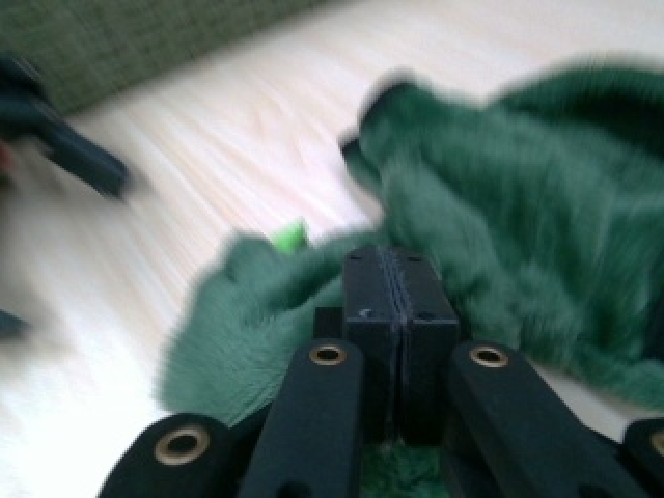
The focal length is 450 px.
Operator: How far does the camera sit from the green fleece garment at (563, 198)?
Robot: 15.2 centimeters
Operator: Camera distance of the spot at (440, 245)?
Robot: 14.9 centimeters
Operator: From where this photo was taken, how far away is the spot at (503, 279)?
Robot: 14.9 centimeters
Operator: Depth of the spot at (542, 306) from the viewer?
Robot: 14.7 centimeters
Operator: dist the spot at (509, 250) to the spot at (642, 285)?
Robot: 4.1 centimeters
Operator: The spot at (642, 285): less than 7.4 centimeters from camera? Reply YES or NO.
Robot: NO
